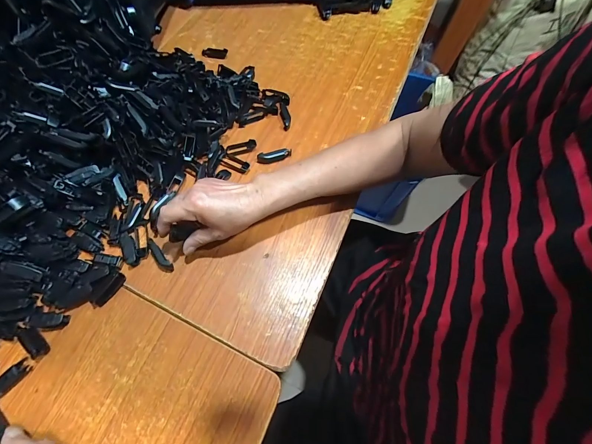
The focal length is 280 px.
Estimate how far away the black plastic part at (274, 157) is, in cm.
46.1
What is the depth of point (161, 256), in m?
0.387
